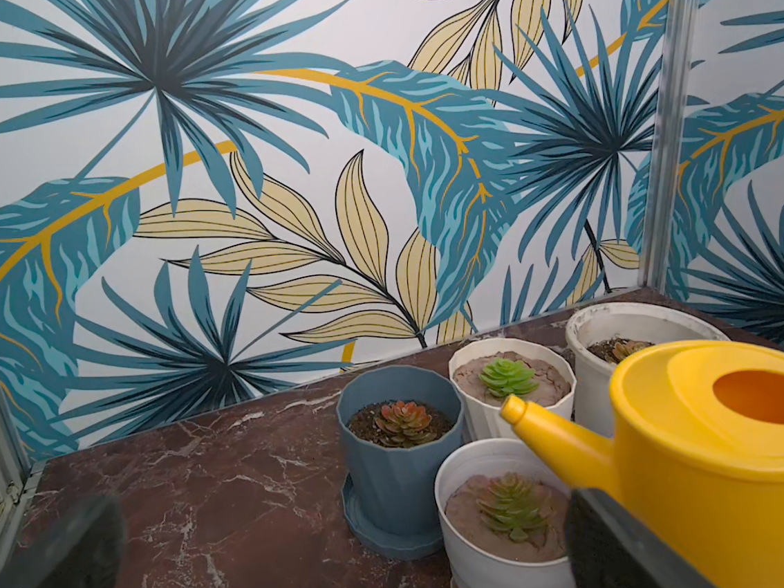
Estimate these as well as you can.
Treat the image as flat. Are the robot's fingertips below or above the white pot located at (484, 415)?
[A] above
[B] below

B

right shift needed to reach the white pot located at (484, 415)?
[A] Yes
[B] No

A

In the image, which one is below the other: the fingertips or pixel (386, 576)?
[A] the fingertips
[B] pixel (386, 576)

B

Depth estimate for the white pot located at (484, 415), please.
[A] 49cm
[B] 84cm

A

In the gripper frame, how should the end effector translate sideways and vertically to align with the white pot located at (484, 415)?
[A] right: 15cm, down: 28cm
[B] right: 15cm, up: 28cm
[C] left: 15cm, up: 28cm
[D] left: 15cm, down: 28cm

A

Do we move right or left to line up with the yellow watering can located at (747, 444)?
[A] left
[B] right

B

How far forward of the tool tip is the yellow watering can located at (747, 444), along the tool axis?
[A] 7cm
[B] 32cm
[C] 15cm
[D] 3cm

A

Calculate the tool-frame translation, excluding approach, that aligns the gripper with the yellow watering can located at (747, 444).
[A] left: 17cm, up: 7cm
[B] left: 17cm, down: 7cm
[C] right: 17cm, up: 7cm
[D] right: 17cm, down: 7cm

D

